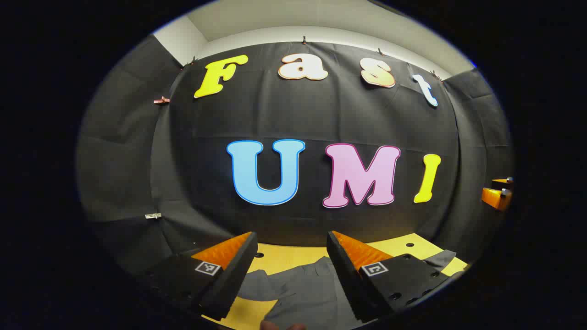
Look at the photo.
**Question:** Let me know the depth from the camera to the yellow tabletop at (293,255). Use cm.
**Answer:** Around 64.3 cm.

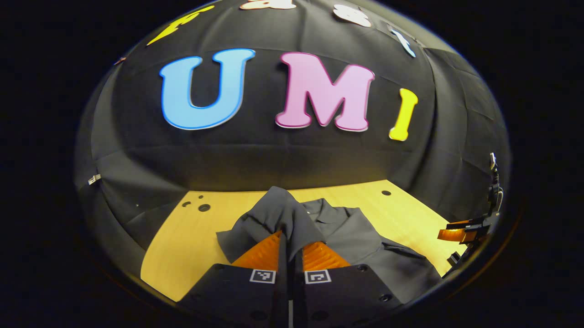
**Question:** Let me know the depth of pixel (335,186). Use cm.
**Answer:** Around 68.2 cm.

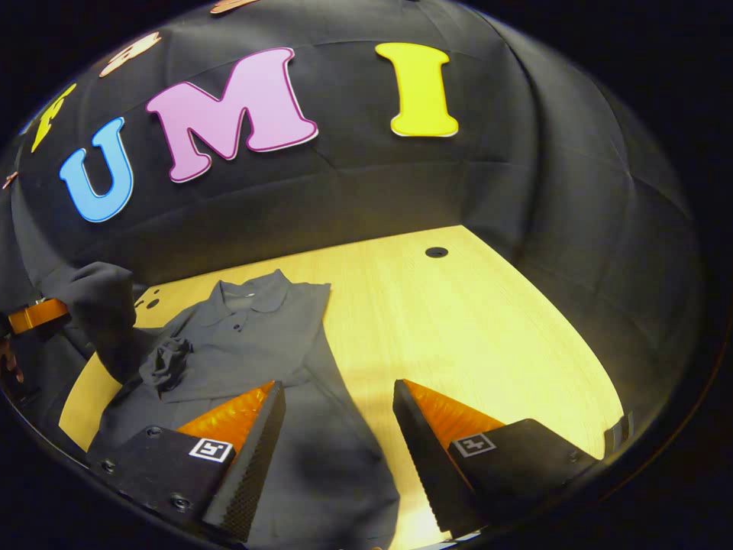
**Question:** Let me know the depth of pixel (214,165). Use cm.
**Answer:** Around 41.5 cm.

